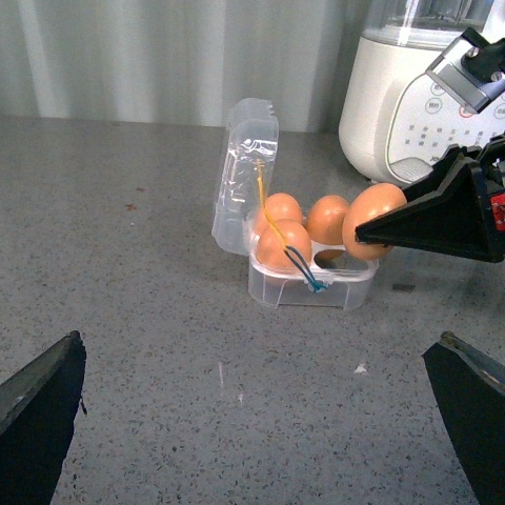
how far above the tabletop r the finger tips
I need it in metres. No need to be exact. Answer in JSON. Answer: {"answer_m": 0.14}
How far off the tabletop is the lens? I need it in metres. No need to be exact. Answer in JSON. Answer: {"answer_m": 0.21}
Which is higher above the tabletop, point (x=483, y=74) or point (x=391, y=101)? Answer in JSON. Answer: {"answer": "point (x=483, y=74)"}
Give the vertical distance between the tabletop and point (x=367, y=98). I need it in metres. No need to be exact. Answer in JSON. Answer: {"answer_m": 0.11}
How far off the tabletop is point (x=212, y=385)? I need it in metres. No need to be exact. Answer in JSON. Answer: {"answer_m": 0.00}
